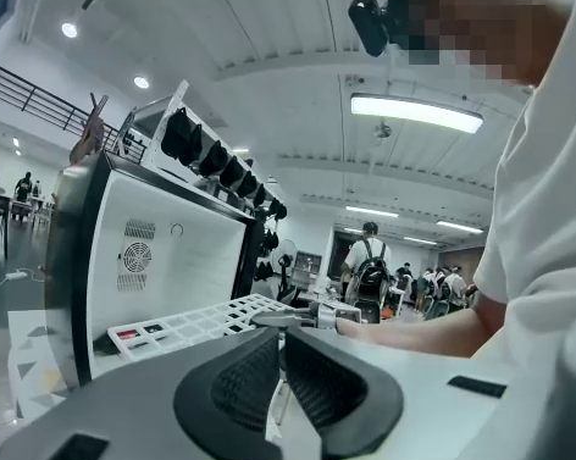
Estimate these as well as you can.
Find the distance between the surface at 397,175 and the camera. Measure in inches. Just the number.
110.6
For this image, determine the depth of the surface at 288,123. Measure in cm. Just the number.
239.0
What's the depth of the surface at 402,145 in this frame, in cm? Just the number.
222.5
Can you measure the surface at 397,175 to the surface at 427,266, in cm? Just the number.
337.0
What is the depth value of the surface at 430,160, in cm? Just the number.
231.1
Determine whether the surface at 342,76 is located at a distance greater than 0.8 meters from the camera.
Yes
